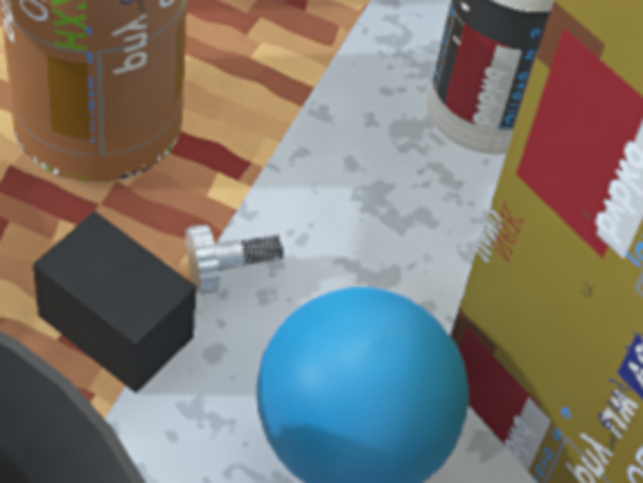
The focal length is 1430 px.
Q1. How far are the block @ <116, 301> and the spot at <134, 154> from each other (cm)? Format: JSON
A1. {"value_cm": 8}

Q2. What's the depth of the block @ <116, 301> in this frame (cm)? Format: JSON
A2. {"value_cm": 47}

Q3. Compared to the spot at <562, 271>, how much farther from the lens is the spot at <80, 269> (cm)? Format: JSON
A3. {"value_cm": 6}

Q4. how far apart the spot at <348, 341> and the spot at <258, 204>
I need it in cm. Format: JSON
A4. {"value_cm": 12}

Q5. Say the depth of the spot at <134, 154>. I need it in cm. Format: JSON
A5. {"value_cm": 53}

Q6. From where this photo was taken, how far away is the spot at <549, 479> (cm)? Format: JSON
A6. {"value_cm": 48}

